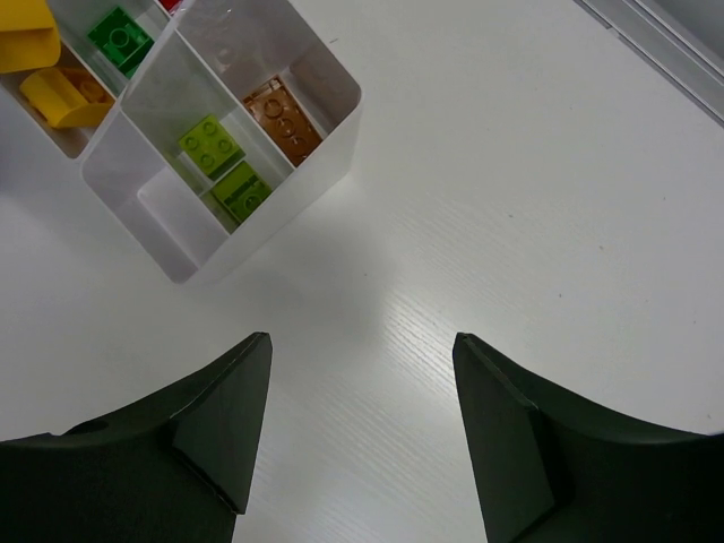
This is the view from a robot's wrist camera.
[request] In a mirrored, selfie-style preview of this shot, which way from the orange-brown brick at <284, 113> is the green brick at <119, 34>: right or left?
[reply] right
[request] To place a caption next to the green brick at <119, 34> outside the gap between the green brick at <119, 34> and the gripper, should it sit to the right or left of the green brick at <119, 34>?
[reply] left
[request] Sideways bump of the orange-brown brick at <284, 113> with the gripper: trailing edge is right or left, camera view?
[reply] right
